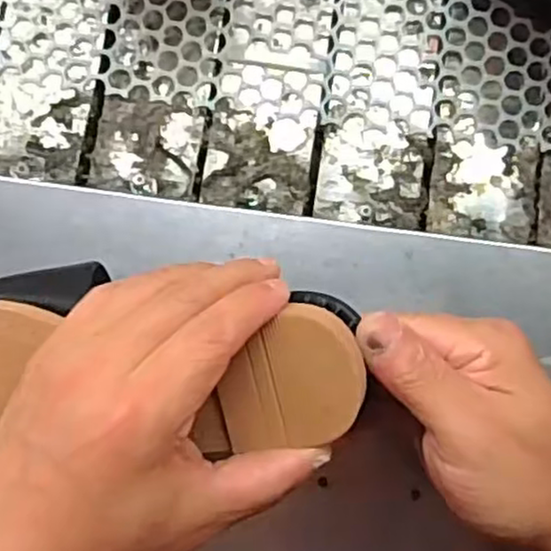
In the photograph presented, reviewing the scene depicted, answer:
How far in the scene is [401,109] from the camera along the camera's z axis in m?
0.393

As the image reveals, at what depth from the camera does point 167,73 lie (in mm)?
395

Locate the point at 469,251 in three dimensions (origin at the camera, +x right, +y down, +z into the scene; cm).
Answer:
(10.4, -1.4, 36.0)

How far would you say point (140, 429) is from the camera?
22.1 cm

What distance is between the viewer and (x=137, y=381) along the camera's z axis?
0.746 feet

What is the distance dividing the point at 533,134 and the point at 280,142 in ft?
0.491

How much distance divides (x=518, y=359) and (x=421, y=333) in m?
0.039

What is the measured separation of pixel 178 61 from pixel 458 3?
6.79 inches

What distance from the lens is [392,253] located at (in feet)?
1.184

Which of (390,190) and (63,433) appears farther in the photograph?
(390,190)

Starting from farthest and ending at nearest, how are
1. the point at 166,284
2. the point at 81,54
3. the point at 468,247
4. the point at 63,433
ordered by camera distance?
the point at 81,54 → the point at 468,247 → the point at 166,284 → the point at 63,433

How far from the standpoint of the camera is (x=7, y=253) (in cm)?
36.5

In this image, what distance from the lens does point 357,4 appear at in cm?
39.6

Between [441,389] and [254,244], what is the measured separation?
0.472ft

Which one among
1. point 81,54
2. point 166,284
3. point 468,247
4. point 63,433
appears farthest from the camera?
point 81,54

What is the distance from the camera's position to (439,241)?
1.181ft

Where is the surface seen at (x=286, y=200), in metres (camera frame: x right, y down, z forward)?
(0.007, -0.045, 0.390)

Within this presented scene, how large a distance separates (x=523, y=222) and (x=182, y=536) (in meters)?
0.257

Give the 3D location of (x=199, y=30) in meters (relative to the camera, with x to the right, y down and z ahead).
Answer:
(-0.045, -0.148, 0.396)

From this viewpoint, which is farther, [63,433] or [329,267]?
[329,267]

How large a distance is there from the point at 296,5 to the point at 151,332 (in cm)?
24.6

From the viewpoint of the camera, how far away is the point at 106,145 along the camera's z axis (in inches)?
15.56

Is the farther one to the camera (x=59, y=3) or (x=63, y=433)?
(x=59, y=3)
